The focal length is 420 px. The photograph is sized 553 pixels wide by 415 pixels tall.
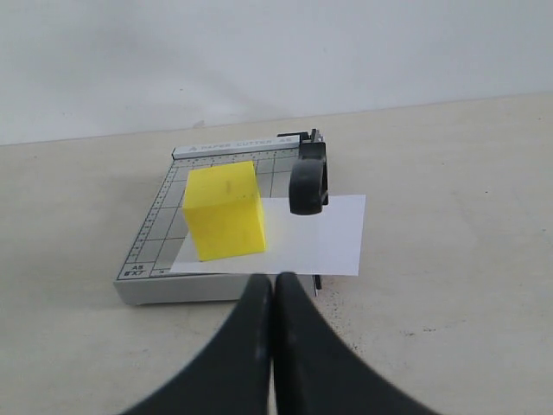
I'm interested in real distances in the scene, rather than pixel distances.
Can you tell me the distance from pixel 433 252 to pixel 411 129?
0.781 feet

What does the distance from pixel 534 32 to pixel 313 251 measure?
0.444 metres

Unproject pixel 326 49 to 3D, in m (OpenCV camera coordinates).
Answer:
(0.071, -0.195, 0.597)

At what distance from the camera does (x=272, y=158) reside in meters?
0.504

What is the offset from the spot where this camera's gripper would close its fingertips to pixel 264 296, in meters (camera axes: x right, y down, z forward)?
(-0.002, -0.007, -0.020)

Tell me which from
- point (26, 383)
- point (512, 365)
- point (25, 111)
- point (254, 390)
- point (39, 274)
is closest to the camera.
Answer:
point (254, 390)

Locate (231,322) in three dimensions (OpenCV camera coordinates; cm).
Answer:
(-0.9, 2.8, 8.8)

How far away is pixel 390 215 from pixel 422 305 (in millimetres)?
117

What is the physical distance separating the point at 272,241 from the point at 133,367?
0.502 ft

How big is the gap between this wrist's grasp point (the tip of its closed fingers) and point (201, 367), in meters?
0.049

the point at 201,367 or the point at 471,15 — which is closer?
the point at 201,367

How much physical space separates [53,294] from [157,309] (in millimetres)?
121

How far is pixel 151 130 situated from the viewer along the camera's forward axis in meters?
0.701

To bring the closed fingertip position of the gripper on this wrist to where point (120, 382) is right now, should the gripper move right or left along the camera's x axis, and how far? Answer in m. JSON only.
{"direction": "left", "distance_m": 0.121}

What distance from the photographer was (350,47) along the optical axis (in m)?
0.593

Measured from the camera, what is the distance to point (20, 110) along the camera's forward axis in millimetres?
700

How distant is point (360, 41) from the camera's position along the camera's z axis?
23.10 inches

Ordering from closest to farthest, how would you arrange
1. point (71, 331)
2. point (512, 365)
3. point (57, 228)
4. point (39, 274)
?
point (512, 365)
point (71, 331)
point (39, 274)
point (57, 228)

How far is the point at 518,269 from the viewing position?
1.205 feet

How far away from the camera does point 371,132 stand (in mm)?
593

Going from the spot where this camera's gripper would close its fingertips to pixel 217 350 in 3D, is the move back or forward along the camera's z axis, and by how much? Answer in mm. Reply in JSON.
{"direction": "back", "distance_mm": 42}

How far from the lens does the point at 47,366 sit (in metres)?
0.362

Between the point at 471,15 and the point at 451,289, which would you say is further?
the point at 471,15

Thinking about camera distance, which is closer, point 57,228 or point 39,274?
point 39,274

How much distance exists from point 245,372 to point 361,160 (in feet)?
1.601

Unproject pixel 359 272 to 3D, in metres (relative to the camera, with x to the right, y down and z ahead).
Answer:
(0.077, 0.076, 0.390)

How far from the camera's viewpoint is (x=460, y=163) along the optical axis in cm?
50.1
